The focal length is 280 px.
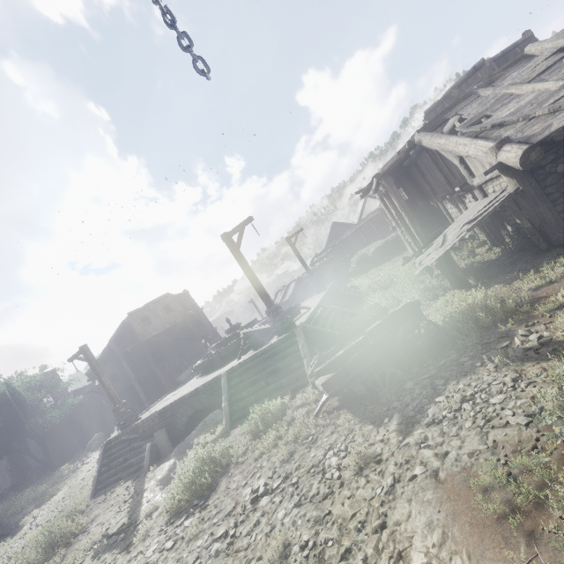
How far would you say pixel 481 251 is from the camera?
1101 centimetres

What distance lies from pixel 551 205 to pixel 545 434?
23.8ft

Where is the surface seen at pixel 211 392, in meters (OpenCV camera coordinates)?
(-2.89, 4.56, 11.62)

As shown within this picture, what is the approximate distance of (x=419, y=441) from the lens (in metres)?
4.23

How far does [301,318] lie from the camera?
1302 centimetres

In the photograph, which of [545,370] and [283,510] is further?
[283,510]

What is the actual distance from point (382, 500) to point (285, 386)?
6020 mm

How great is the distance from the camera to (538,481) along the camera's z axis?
282 cm

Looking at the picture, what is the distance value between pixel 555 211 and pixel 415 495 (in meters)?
8.43

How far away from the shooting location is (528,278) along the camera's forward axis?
21.8 feet

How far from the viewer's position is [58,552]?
877 centimetres

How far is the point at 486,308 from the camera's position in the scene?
675 cm

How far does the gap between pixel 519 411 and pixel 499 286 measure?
4.89 meters

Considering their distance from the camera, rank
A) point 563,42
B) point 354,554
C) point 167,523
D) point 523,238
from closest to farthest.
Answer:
point 354,554, point 167,523, point 523,238, point 563,42

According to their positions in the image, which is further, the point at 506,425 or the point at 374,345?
the point at 374,345

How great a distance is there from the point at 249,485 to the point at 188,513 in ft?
5.90

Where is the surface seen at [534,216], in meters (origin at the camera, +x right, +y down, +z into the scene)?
(6.99, -1.82, 7.81)

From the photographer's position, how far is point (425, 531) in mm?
3016

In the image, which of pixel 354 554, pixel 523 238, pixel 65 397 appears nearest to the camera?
pixel 354 554

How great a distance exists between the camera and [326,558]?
3.40m

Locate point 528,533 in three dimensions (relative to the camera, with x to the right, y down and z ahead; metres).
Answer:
(2.18, 2.23, 2.50)

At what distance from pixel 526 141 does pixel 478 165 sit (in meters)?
2.00

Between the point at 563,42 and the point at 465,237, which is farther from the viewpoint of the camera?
the point at 563,42
